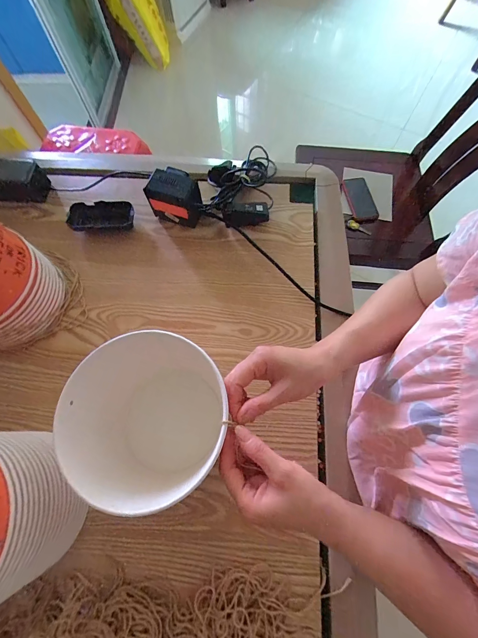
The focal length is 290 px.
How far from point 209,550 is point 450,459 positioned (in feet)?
0.928

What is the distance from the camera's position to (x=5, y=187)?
20.76 inches

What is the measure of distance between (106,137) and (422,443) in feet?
3.491

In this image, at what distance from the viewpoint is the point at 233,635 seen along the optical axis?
0.297m

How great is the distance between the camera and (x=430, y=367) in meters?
0.276

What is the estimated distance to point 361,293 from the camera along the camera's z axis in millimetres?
1119

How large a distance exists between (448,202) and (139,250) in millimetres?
884

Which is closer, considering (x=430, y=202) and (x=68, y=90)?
(x=430, y=202)

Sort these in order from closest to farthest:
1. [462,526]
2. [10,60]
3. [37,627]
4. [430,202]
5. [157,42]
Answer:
[462,526], [37,627], [430,202], [10,60], [157,42]

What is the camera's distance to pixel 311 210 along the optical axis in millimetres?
519

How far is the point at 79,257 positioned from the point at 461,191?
981mm

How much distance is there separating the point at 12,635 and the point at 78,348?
320mm

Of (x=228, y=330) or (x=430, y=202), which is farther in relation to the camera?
(x=430, y=202)

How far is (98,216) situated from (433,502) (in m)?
0.587

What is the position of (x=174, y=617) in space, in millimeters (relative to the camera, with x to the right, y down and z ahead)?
(-70, 322, 315)

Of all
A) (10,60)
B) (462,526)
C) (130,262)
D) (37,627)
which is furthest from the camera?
(10,60)

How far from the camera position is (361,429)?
0.355 metres

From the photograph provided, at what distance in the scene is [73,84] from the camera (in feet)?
5.293

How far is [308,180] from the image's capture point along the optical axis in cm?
55.7

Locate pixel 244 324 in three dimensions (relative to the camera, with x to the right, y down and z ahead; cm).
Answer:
(0.9, 0.8, 44.7)

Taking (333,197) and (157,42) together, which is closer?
(333,197)

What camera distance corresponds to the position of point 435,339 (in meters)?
0.276

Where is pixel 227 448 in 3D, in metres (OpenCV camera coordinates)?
(-0.011, 0.123, 0.277)
